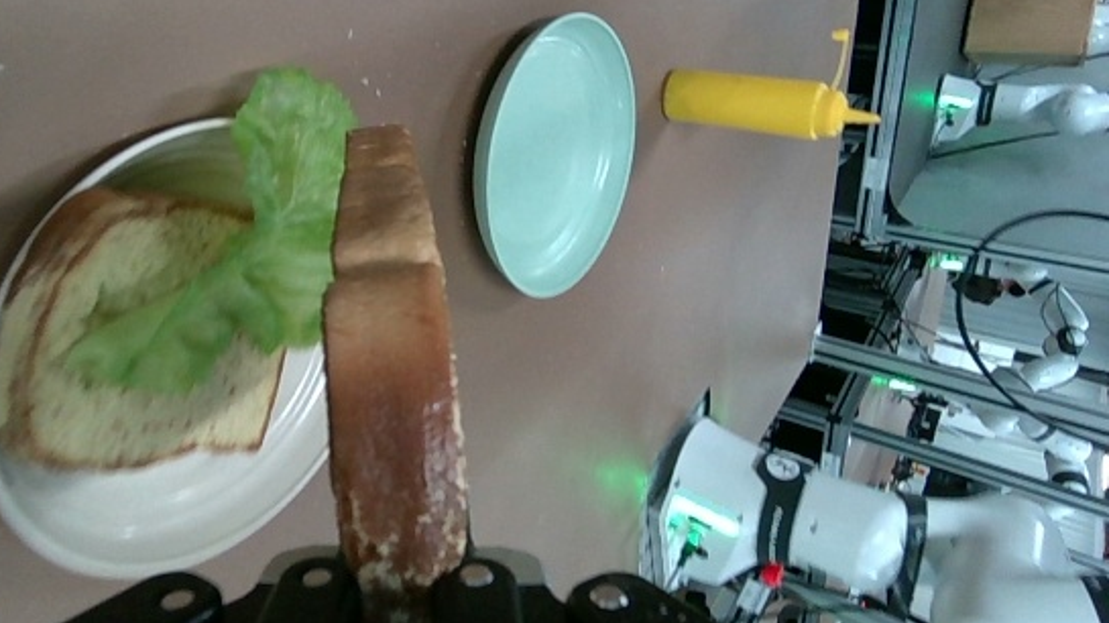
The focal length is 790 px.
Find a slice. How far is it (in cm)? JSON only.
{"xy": [112, 249], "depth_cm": 29.7}
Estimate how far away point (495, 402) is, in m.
0.608
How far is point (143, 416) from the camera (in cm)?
32.6
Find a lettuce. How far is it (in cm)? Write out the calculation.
Pixel: (261, 290)
Edge pixels: (162, 391), (353, 115)
Apparent size = √((353 − 162)² + (391 − 115)²) = 336 px
Real size ≈ 15.1 cm
Depth = focal length × real size / apparent size = 790 × 15.1 / 336 = 35.5 cm
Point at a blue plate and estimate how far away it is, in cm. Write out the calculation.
Pixel: (554, 141)
Edge pixels: (554, 21), (554, 294)
Apparent size = 294 − 21 = 273 px
Real size ≈ 20.2 cm
Depth = focal length × real size / apparent size = 790 × 20.2 / 273 = 58.5 cm
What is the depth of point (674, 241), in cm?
85.8
